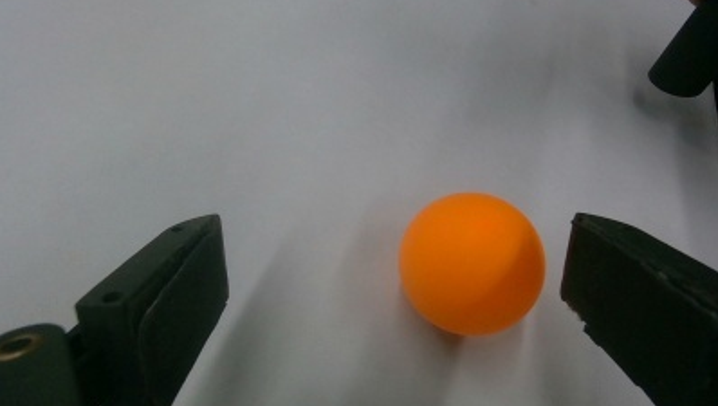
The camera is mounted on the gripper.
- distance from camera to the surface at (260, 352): 4.4 inches.
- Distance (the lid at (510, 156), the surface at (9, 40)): No lid in view.
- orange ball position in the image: (471, 262)
